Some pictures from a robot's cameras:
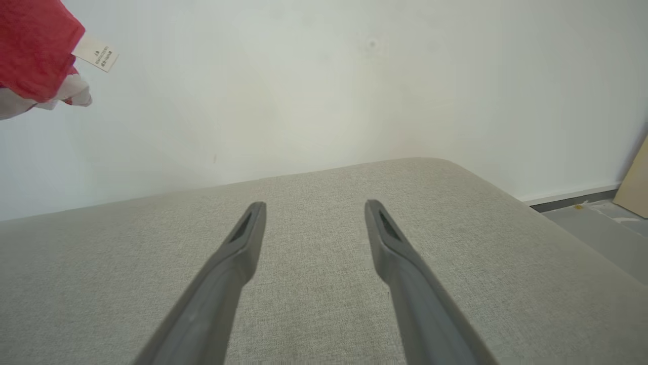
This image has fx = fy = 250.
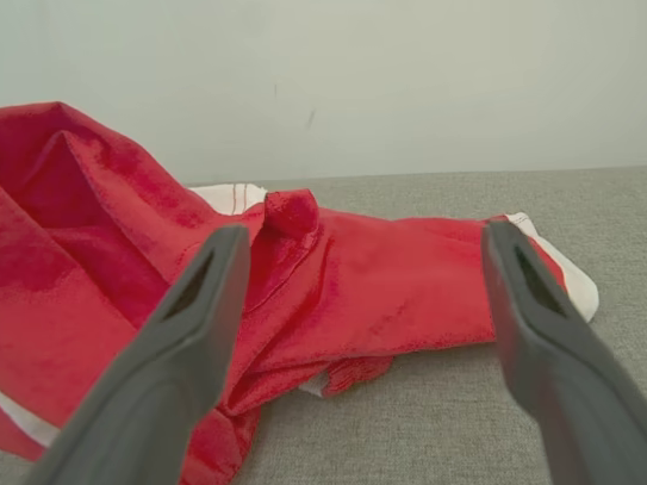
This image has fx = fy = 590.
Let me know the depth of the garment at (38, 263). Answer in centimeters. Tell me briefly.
Somewhere near 21 centimeters.
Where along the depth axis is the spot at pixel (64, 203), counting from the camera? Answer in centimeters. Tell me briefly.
Approximately 24 centimeters.
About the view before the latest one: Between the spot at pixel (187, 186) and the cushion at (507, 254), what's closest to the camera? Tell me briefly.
The cushion at (507, 254), it seems.
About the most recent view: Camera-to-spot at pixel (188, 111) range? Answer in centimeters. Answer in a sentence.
It's about 66 centimeters away.
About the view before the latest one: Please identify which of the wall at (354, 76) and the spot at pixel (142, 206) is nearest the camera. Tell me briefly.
the spot at pixel (142, 206)
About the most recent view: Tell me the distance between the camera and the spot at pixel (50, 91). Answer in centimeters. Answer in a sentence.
It's roughly 68 centimeters from the lens.
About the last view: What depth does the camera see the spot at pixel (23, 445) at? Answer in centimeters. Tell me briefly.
20 centimeters, roughly.
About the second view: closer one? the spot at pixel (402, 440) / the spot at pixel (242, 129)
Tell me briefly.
The spot at pixel (402, 440), I think.
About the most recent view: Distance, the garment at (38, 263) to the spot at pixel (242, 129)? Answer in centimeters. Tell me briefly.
Around 46 centimeters, point to point.
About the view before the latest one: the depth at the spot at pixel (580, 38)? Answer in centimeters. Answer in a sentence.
I'd estimate 56 centimeters.
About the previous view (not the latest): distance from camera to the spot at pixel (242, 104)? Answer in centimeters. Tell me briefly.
Estimated at 53 centimeters.
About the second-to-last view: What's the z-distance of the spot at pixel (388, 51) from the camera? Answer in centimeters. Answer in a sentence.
I'd say 53 centimeters.
